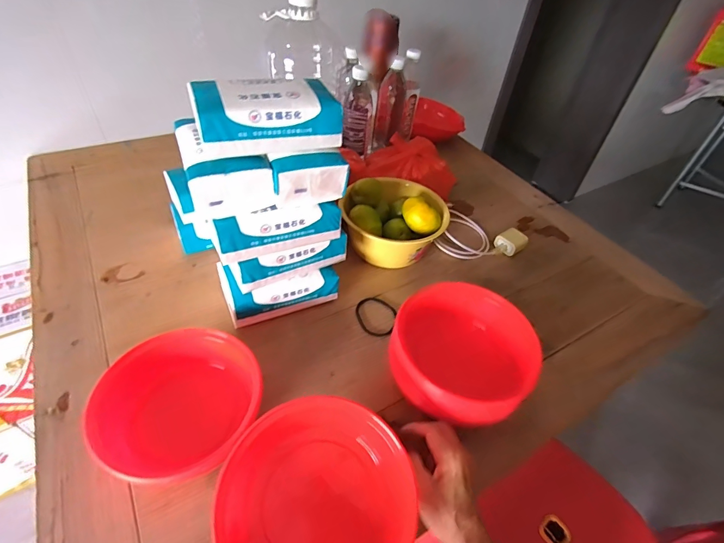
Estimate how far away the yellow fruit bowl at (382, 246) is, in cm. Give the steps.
Opposite edges: (341, 218), (449, 218)
Actual size ~ 18.9 cm
Apparent size = 449 - 341 = 108 px
Focal length ~ 390 px
Distance from the camera = focal length * actual size / apparent size = 390 * 18.9 / 108 = 68.2 cm
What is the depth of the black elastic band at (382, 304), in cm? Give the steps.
Opposite edges: (354, 313), (397, 313)
Actual size ~ 6.5 cm
Apparent size = 397 - 354 = 43 px
Distance from the camera = focal length * actual size / apparent size = 390 * 6.5 / 43 = 59.0 cm
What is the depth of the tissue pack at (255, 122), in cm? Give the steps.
Opposite edges: (195, 119), (342, 115)
Actual size ~ 17.1 cm
Apparent size = sqrt((342 - 195)**2 + (119 - 115)**2) = 147 px
Distance from the camera = focal length * actual size / apparent size = 390 * 17.1 / 147 = 45.4 cm
